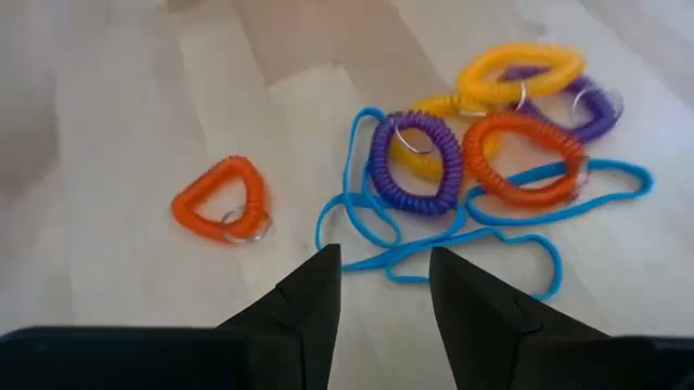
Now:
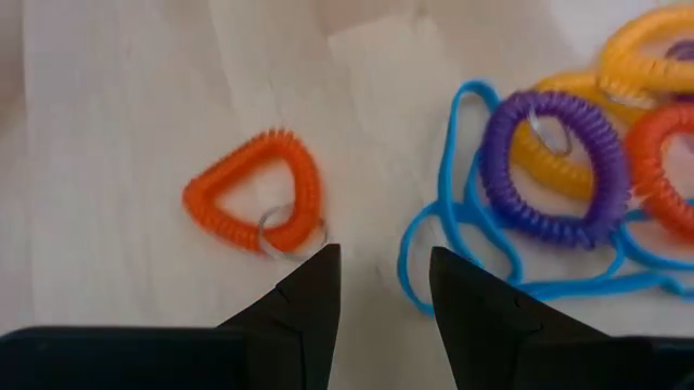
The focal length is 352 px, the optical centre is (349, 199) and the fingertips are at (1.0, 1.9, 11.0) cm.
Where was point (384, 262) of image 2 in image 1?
[309, 239]
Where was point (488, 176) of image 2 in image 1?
[373, 172]
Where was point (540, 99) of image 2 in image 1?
[404, 116]
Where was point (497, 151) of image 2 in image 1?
[378, 155]
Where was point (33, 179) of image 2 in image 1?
[66, 205]
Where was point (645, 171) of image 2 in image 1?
[472, 159]
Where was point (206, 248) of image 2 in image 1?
[189, 242]
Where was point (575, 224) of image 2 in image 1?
[428, 199]
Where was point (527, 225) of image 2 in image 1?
[399, 203]
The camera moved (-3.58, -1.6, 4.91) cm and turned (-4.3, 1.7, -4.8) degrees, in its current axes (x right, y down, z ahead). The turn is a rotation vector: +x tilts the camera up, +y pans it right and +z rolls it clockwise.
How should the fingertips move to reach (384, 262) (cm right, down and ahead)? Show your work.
Same point in image 1: (309, 239)
Lens distortion: small
Without the rotation = (309, 239) rotated by (4.3, -1.7, 4.8) degrees = (297, 209)
Shift in x = 297 - 384 = -87 px
Pixels from centre = 297 - 349 = -52 px
Depth = (focal length × move right - pixels from centre × move ahead) / shift = (352 × (-3.58) - (-52) × 4.91) / (-87) = (-1260.16 - (-255.32)) / (-87) = -1004.84 / (-87) = 11.5 cm
Right of the camera = (x - centre x) × depth / focal length = (384 - 349) × 11.5 / 352 = 1.1 cm
Down from the camera = (y - centre y) × depth / focal length = (262 - 199) × 11.5 / 352 = 2.1 cm
From the fingertips = (right, down, depth) - fingertips = (1.1, 2.1, 11.5) - (1.0, 1.9, 11.0) = (0.1, 0.2, 0.5) cm
If I closed now, would that point be between the fingertips? yes
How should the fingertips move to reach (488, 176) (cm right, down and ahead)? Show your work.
Same point in image 1: (373, 172)
Lens distortion: small
Without the rotation = (373, 172) rotated by (4.3, -1.7, 4.8) degrees = (366, 147)
Shift in x = 366 - 488 = -122 px
Pixels from centre = 366 - 349 = 17 px
Depth = (focal length × move right - pixels from centre × move ahead) / shift = (352 × (-3.58) - 17 × 4.91) / (-122) = (-1260.16 - 83.47) / (-122) = -1343.63 / (-122) = 11.0 cm
Right of the camera = (x - centre x) × depth / focal length = (488 - 349) × 11.0 / 352 = 4.3 cm
Down from the camera = (y - centre y) × depth / focal length = (176 - 199) × 11.0 / 352 = -0.7 cm
From the fingertips = (right, down, depth) - fingertips = (4.3, -0.7, 11.0) - (1.0, 1.9, 11.0) = (3.3, -2.6, 0.0) cm
If I closed now, would that point be between the fingertips? no
